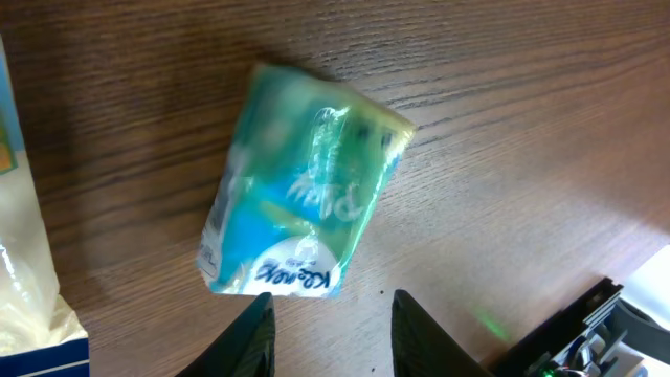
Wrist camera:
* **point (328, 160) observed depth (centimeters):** 9.2
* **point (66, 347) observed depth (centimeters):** 10.5
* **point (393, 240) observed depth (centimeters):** 18.8
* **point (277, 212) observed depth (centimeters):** 9.3
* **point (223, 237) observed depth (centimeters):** 9.6
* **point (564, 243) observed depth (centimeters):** 33.1
